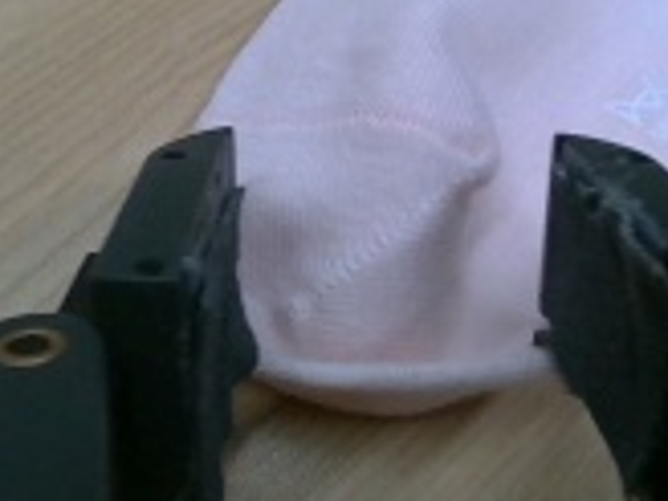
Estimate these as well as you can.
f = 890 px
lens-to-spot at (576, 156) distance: 0.09 m.
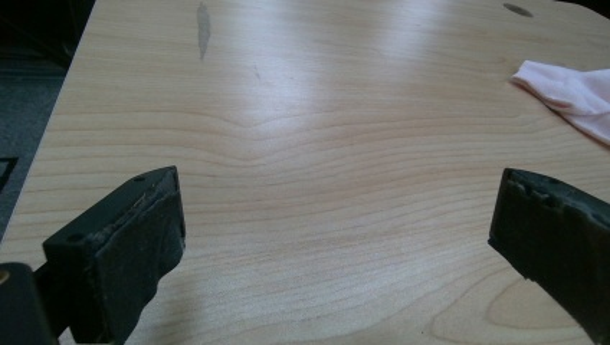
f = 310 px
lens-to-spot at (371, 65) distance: 0.25 m.
